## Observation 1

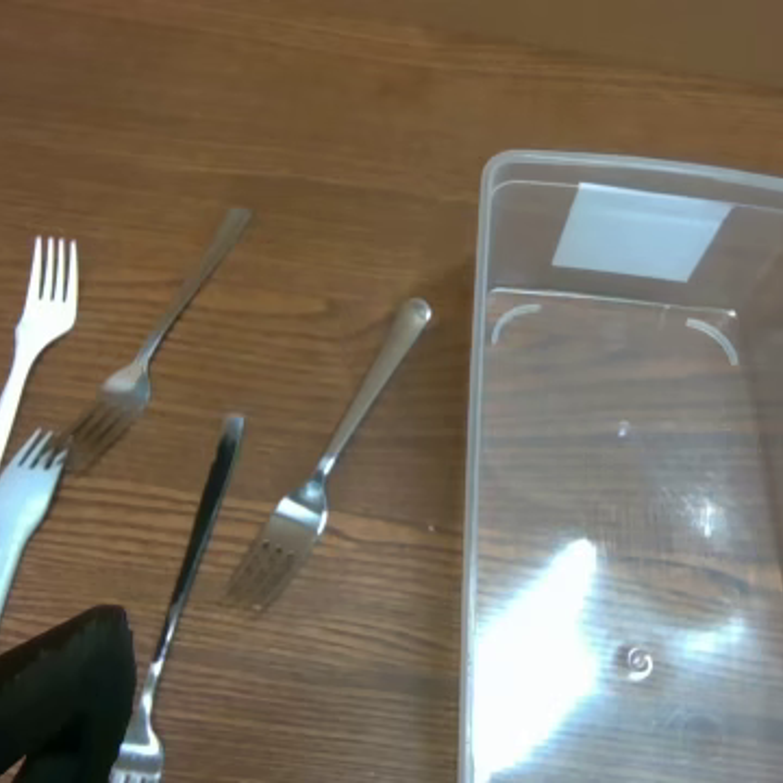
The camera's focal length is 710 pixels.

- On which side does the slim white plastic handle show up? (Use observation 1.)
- left
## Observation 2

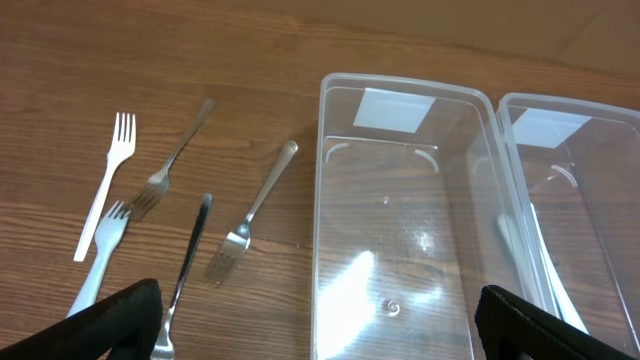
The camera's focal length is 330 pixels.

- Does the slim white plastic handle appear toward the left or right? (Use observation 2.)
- left
